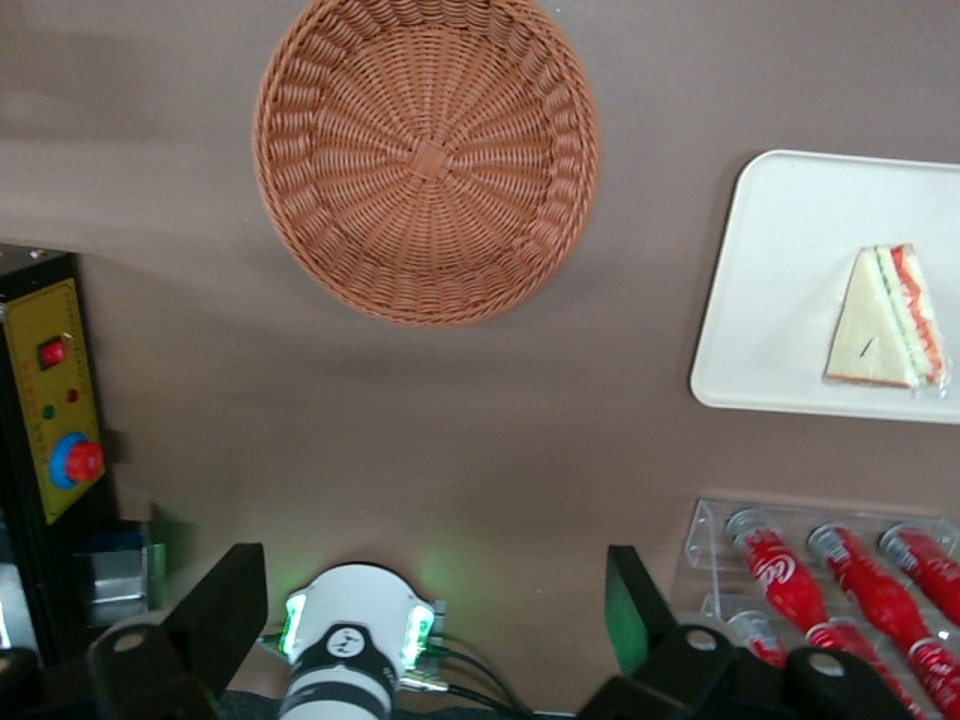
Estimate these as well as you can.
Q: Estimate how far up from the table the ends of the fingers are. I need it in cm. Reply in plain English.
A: The fingertips are 44.8 centimetres off the table.
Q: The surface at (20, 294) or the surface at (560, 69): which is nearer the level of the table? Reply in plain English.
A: Of the surface at (20, 294) and the surface at (560, 69), the surface at (560, 69) is lower.
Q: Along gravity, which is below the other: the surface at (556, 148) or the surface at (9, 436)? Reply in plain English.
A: Of the surface at (556, 148) and the surface at (9, 436), the surface at (556, 148) is lower.
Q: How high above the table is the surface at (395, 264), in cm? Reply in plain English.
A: The surface at (395, 264) is 1.5 centimetres above the table.
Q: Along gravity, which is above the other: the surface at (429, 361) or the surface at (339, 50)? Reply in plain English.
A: The one that's higher is the surface at (339, 50).
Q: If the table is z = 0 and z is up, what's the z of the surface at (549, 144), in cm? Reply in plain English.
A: The surface at (549, 144) is 1.9 centimetres above the table.
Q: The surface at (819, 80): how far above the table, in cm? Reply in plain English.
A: The surface at (819, 80) is 0.0 centimetres above the table.
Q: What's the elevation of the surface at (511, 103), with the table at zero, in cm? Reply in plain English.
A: The surface at (511, 103) is 1.6 centimetres above the table.
